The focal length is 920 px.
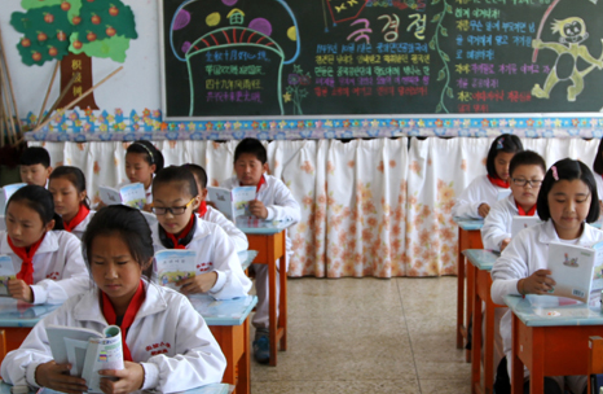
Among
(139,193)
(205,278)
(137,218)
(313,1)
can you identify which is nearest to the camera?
(137,218)

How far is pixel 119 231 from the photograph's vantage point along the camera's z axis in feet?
7.73

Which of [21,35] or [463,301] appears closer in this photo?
[463,301]

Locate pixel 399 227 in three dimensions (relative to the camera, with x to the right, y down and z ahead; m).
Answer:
(0.77, 0.24, 7.17)

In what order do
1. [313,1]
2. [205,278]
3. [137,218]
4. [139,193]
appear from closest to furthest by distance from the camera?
[137,218] < [205,278] < [139,193] < [313,1]

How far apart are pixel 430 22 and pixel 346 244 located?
5.99 feet

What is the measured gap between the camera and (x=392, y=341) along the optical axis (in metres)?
5.27

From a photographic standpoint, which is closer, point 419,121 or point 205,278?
point 205,278

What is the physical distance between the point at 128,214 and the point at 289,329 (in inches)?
132

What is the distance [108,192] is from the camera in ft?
15.7

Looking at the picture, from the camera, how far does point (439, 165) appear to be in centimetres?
706

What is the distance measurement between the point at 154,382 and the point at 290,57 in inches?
204

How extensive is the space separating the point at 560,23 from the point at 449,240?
1.86 m

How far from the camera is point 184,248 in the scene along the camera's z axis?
144 inches

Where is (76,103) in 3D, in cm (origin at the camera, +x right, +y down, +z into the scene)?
(-170, -71, 724)

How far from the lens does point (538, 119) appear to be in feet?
23.0

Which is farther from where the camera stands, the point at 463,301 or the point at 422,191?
the point at 422,191

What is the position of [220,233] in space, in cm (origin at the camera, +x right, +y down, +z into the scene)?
(-31, 15, 365)

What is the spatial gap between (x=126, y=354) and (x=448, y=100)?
16.8ft

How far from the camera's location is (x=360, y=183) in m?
7.16

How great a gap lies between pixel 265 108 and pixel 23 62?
185cm

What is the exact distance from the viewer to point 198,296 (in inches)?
129

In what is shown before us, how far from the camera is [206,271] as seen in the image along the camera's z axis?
3.39 metres
